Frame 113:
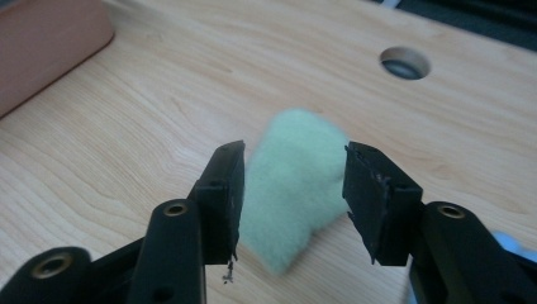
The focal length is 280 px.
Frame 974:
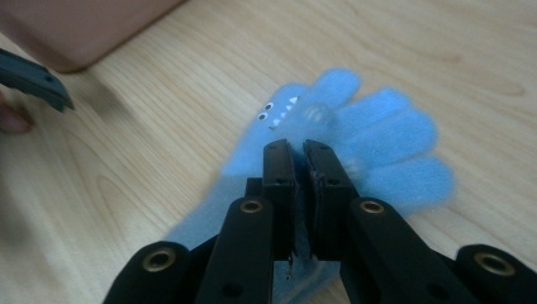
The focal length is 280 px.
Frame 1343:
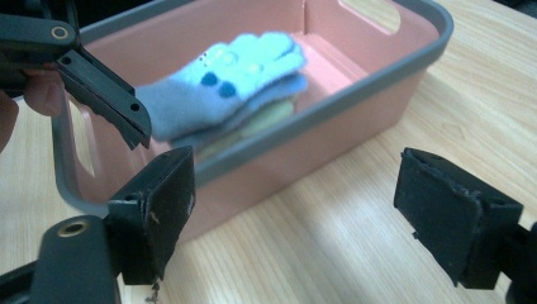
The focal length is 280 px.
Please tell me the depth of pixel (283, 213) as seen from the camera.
approximately 21.4 cm
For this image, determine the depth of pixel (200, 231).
approximately 20.3 cm
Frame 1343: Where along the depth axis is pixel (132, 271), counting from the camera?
approximately 6.6 cm
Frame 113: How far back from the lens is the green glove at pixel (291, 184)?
approximately 18.4 cm
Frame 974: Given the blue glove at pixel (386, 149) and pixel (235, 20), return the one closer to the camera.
the blue glove at pixel (386, 149)
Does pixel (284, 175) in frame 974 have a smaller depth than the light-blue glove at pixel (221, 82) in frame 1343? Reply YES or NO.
YES
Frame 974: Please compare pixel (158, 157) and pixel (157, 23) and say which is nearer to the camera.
pixel (158, 157)
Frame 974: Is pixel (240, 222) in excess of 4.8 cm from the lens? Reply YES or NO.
YES
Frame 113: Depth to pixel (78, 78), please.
approximately 26.6 cm
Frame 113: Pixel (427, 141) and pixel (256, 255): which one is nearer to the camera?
pixel (256, 255)
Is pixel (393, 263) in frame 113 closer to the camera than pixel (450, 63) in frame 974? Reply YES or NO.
YES
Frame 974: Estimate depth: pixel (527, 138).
approximately 15.9 cm
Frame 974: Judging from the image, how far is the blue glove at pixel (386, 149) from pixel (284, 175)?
approximately 9.3 cm
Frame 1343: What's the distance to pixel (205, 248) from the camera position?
approximately 20.5 cm
